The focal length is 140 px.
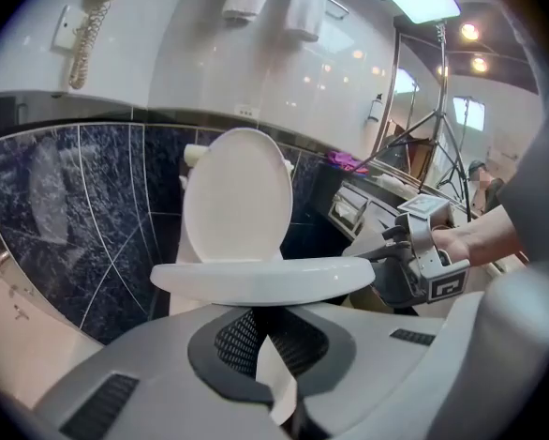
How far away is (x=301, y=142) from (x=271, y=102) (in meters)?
0.220

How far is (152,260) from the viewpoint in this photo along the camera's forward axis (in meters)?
0.594

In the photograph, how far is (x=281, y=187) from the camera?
468 millimetres

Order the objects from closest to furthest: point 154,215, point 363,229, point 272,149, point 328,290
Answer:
point 328,290
point 272,149
point 363,229
point 154,215

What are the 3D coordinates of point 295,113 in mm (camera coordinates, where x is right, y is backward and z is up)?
(98, -537, 470)

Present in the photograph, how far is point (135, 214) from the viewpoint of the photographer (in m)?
0.429

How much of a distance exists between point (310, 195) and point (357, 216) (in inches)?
13.15

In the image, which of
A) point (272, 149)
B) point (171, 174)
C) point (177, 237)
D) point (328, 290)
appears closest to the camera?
point (328, 290)

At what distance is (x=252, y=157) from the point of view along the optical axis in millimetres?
412

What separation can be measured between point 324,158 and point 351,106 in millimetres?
321

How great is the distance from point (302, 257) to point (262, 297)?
1.029m

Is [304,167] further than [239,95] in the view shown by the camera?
Yes

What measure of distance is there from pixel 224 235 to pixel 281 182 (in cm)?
26.0

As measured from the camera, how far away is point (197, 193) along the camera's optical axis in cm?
38.1

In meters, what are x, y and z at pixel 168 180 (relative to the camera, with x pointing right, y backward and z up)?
(-0.470, -0.522, 0.178)

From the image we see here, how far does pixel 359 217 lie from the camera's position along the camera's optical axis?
483 millimetres

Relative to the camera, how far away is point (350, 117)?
604mm

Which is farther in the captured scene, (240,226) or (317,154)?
(317,154)

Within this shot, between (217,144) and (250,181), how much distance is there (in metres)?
0.147

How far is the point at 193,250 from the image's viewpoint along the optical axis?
42.2 centimetres

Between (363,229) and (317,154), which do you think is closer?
(363,229)

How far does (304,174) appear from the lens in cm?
70.9

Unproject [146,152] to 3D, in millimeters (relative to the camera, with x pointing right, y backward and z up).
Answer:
(-532, -430, 288)
